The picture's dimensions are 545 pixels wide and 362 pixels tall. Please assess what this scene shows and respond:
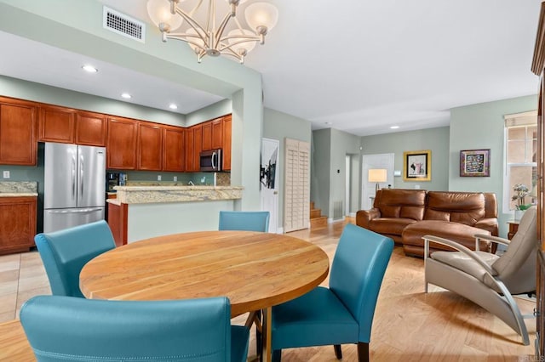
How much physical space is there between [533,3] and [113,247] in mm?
3661

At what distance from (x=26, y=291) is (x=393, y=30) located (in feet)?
14.4

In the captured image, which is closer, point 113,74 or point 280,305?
point 280,305

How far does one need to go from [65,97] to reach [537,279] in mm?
5867

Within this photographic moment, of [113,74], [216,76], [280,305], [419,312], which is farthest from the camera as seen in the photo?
[113,74]

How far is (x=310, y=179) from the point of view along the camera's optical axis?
680cm

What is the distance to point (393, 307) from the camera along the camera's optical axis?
7.47 ft

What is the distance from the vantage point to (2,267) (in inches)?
122

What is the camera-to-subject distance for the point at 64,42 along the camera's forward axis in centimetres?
212

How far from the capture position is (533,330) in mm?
1892

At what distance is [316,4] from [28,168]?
4.78m

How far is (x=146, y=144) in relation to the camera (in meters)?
4.96

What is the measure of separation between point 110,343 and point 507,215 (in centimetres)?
578

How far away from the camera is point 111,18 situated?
6.97 feet

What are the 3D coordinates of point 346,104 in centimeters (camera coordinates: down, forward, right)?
(-145, 474, 138)

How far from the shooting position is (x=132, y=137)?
4.79m

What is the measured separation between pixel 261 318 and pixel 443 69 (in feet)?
11.8

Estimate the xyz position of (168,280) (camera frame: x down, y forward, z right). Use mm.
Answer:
(377, 951, -393)

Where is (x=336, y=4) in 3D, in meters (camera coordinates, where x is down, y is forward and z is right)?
(-1.45, 2.07, 0.53)

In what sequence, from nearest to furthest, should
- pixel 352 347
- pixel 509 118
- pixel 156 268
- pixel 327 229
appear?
pixel 156 268
pixel 352 347
pixel 509 118
pixel 327 229

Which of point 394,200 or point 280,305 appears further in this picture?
point 394,200

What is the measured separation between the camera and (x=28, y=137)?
380cm

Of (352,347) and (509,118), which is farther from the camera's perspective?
(509,118)
